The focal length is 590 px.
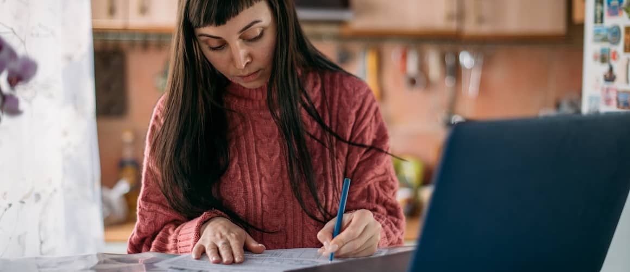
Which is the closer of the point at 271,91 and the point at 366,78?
the point at 271,91

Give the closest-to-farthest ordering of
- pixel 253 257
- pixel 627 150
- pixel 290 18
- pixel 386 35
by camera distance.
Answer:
1. pixel 627 150
2. pixel 253 257
3. pixel 290 18
4. pixel 386 35

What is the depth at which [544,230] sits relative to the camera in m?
0.61

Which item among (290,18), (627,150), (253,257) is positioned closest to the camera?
(627,150)

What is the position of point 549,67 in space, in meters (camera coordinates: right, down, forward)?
(1.16, -0.34, 2.91)

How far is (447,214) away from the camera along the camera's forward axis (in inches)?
21.2

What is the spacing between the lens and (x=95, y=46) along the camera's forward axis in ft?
8.48

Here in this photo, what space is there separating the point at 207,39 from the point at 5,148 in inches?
18.2

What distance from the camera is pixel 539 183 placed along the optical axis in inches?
22.5

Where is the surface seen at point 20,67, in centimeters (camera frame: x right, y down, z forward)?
(-57, -13, 114)

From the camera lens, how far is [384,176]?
1.11 meters

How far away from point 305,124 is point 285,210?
169 mm

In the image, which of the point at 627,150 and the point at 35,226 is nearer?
the point at 627,150

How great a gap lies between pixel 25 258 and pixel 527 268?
718mm

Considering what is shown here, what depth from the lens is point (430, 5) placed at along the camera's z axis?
255cm

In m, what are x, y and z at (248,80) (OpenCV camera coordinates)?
(-0.12, -0.10, 1.08)

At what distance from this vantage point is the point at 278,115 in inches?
44.8

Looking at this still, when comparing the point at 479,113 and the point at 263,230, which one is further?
the point at 479,113

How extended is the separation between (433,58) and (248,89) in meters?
1.80

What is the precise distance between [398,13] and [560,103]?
95 cm

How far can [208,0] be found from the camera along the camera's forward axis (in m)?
0.98

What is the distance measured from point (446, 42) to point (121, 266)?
2.27 metres

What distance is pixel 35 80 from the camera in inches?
46.9
